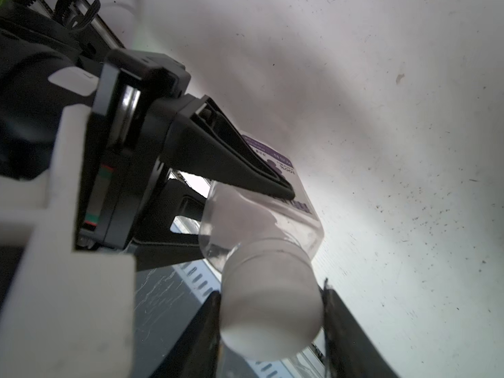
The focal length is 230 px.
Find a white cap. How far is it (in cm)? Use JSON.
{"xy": [272, 303], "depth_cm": 8.0}
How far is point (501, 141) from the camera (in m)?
0.241
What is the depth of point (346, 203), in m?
0.271
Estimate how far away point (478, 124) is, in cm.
24.3
